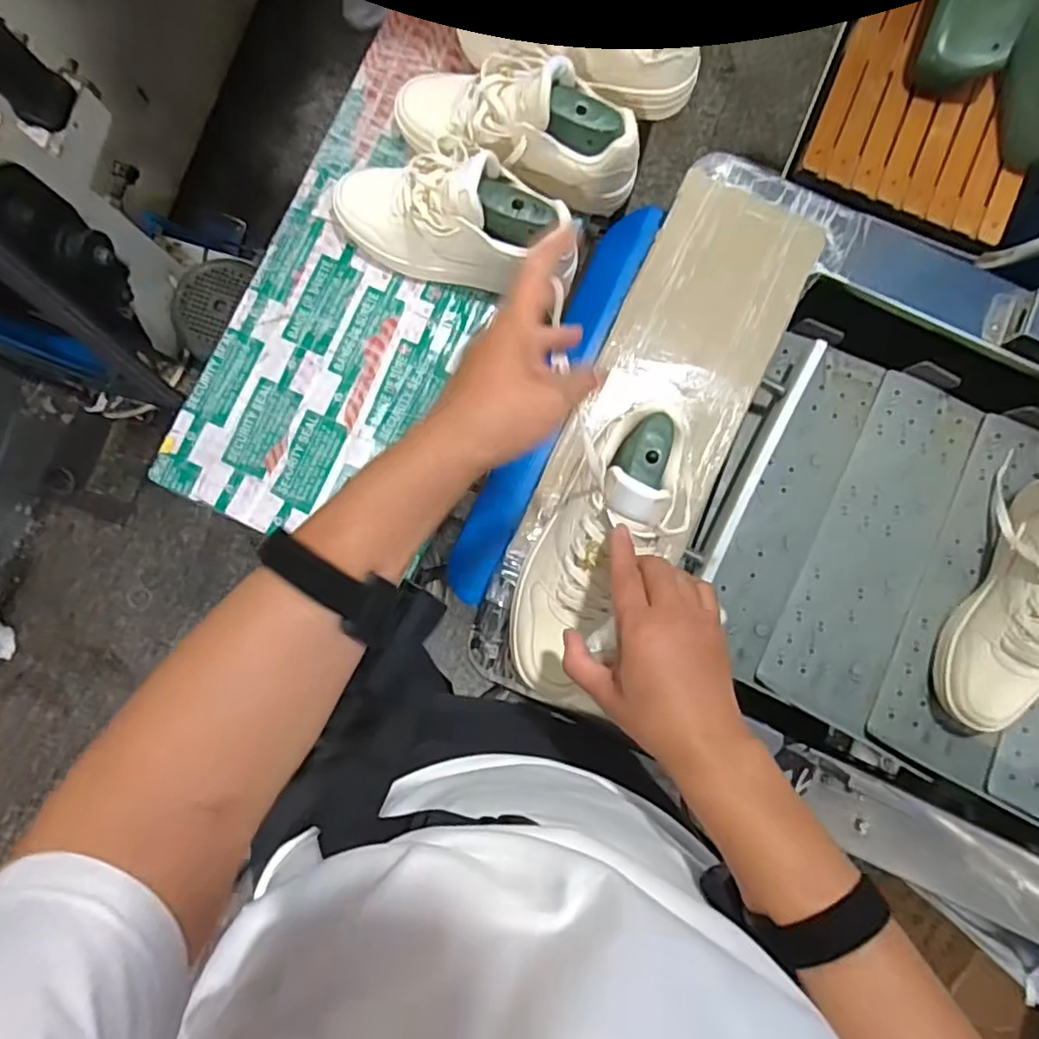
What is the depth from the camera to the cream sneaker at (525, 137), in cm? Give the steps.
Opposite edges: (401, 87), (637, 177)
True size across the line of sight ≈ 26.3 cm
Size in pixels = √((637 − 401)² + (177 − 87)²) = 253 px
Focal length ≈ 630 px
Distance = focal length × true size ÷ size in pixels = 630 × 26.3 ÷ 253 = 65.5 cm
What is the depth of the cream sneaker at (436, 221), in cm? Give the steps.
Opposite edges: (331, 215), (571, 216)
True size across the line of sight ≈ 25.2 cm
Size in pixels = √((571 − 331)² + (216 − 215)²) = 240 px
Distance = focal length × true size ÷ size in pixels = 630 × 25.2 ÷ 240 = 66.2 cm
